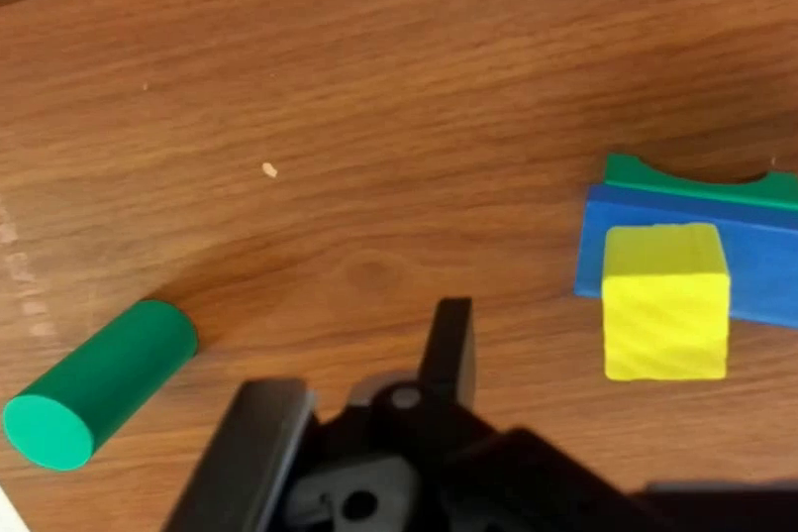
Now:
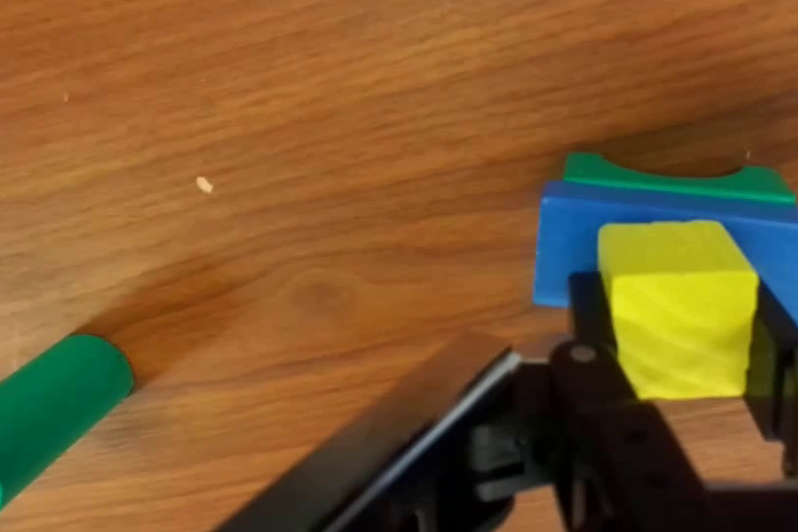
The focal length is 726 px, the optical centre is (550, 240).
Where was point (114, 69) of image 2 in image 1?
[190, 62]
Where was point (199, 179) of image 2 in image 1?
[265, 165]
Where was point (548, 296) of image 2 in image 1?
[582, 287]
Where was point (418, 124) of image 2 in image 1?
[469, 122]
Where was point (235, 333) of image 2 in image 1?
[292, 304]
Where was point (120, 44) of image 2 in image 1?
[197, 39]
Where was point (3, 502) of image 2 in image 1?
[94, 450]
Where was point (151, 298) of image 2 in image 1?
[217, 270]
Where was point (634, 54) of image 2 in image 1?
[672, 66]
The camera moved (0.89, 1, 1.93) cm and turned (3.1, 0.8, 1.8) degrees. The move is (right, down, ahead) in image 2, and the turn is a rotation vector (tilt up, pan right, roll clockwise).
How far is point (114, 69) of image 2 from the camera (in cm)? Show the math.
Same point in image 1: (190, 62)
Lens distortion: small
Without the rotation = (190, 62) rotated by (-3.1, -0.8, -1.8) degrees = (177, 113)
Shift in x = 177 - 114 = 63 px
Pixels from centre = 177 - 550 = -373 px
Depth = (focal length * move right - pixels from centre * move ahead) / shift = (726 * 0.89 - (-373) * 1.93) / 63 = (646.14 - (-719.89)) / 63 = 1366.03 / 63 = 21.7 cm
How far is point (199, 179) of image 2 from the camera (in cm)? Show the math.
Same point in image 1: (265, 165)
Lens distortion: small
Without the rotation = (265, 165) rotated by (-3.1, -0.8, -1.8) degrees = (253, 213)
Shift in x = 253 - 199 = 54 px
Pixels from centre = 253 - 550 = -297 px
Depth = (focal length * move right - pixels from centre * move ahead) / shift = (726 * 0.89 - (-297) * 1.93) / 54 = (646.14 - (-573.21)) / 54 = 1219.35 / 54 = 22.6 cm
